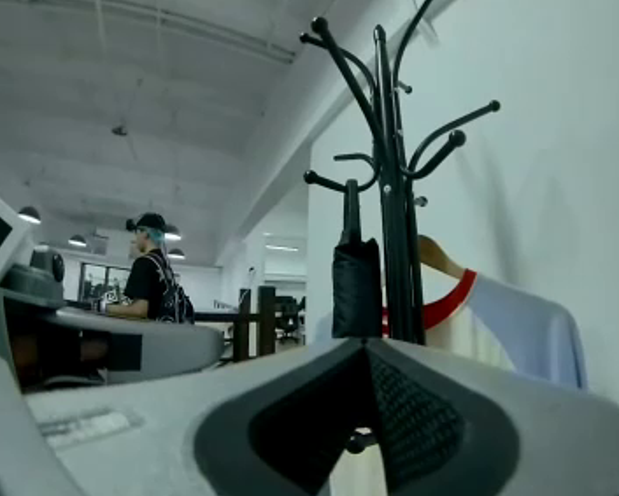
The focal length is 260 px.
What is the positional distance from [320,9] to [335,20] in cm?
40.4

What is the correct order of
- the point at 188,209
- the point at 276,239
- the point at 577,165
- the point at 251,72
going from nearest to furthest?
the point at 577,165, the point at 251,72, the point at 276,239, the point at 188,209

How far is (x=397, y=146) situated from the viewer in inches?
14.50

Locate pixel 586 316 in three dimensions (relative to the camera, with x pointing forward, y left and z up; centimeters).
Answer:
(30.8, -46.5, -14.5)

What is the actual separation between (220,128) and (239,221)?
147.9 cm

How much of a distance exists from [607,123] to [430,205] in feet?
1.576

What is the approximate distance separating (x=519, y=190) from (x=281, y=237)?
17.167 feet

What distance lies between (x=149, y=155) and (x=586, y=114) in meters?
5.705

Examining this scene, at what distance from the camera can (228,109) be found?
3.415 metres

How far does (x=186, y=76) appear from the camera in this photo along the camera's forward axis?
278.2 centimetres

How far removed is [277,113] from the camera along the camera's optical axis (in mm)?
2650

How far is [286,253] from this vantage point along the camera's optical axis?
561.0 centimetres

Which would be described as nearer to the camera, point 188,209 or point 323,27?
point 323,27

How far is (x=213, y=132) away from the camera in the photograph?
3.964m

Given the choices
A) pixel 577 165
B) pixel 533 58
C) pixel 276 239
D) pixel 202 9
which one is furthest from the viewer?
pixel 276 239

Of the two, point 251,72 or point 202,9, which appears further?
point 251,72

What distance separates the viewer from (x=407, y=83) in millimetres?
808

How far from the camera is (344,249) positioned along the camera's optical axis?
0.332 metres

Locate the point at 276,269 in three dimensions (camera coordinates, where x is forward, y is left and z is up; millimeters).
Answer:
(5596, 689, -437)

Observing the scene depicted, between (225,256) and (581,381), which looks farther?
(225,256)

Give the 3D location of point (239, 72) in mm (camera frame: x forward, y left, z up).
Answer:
(2708, 904, 1995)

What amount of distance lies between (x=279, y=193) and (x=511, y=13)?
2469 millimetres

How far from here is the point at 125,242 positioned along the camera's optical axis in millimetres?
6466
